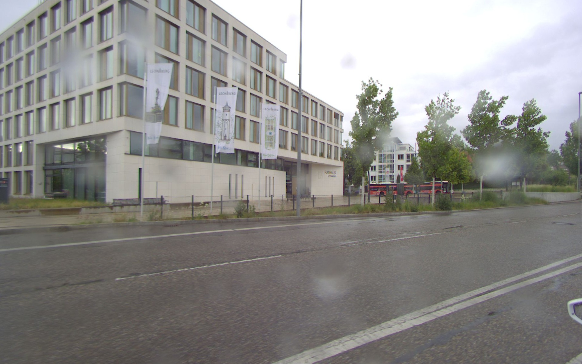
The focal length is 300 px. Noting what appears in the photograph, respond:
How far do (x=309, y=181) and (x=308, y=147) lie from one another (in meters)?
7.89

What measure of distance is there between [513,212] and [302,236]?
12.1 m

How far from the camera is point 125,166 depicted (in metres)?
24.2

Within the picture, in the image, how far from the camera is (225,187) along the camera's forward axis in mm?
34070

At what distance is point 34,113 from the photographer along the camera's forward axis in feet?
108

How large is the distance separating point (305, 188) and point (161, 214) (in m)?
44.4

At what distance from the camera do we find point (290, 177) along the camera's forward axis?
52481 millimetres

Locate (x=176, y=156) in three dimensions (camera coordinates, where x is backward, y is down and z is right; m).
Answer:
(-28.25, -2.53, -11.06)

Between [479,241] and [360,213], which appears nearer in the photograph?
[479,241]

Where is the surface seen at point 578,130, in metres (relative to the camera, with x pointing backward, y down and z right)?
(-30.28, -5.25, 28.97)

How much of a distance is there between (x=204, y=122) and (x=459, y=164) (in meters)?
31.7

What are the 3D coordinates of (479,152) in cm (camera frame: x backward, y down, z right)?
(-2005, -207, 1253)

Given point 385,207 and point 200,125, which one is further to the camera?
point 200,125

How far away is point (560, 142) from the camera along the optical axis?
31.4 metres

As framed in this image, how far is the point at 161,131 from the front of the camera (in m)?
26.8

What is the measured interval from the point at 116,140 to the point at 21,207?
1030 centimetres

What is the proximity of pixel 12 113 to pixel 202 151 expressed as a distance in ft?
83.8

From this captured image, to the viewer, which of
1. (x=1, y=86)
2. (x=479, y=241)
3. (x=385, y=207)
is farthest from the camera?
(x=1, y=86)

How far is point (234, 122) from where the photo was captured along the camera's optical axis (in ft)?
62.6

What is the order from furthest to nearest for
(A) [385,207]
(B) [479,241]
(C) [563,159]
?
1. (C) [563,159]
2. (A) [385,207]
3. (B) [479,241]

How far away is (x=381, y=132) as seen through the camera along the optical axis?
45.8 ft

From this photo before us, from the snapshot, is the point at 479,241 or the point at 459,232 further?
the point at 459,232

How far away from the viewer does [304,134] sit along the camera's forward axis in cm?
4995
